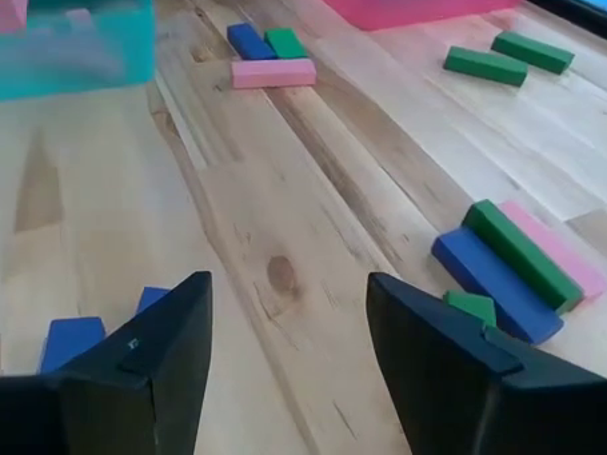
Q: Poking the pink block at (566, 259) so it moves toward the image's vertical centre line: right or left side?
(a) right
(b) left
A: a
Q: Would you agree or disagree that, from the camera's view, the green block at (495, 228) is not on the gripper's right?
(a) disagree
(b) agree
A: a
